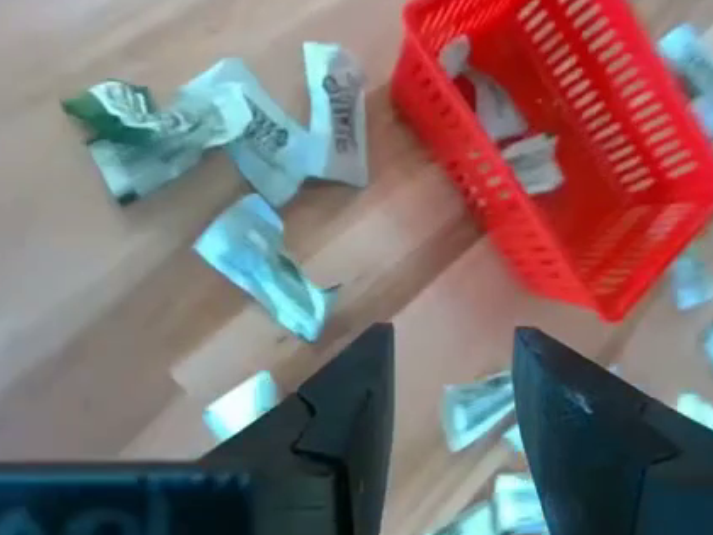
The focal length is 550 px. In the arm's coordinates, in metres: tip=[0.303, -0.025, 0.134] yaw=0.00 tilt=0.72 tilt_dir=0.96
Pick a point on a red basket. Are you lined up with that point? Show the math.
Red basket: at (588, 238)
Spot straight below the gripper: (290, 369)
Error right in the image: about 0.155 m
Error up in the image: about 0.070 m
Image right, in the arm's axes = (cos(yaw), sin(yaw)) = (cos(0.00), sin(0.00)) = (1.000, 0.000)
Image up, in the arm's axes = (-sin(yaw), cos(yaw)) = (0.000, 1.000)
Move = error right * image right + error up * image up = 0.155 * (1.000, 0.000) + 0.070 * (0.000, 1.000) = (0.155, 0.070) m
Target = tip + move = (0.303, -0.025) + (0.155, 0.070) = (0.458, 0.045) m
Distance to move = sqrt(0.155^2 + 0.070^2) = 0.170 m
Lined up (within 0.02 m)? 0.170 >= 0.02, so no
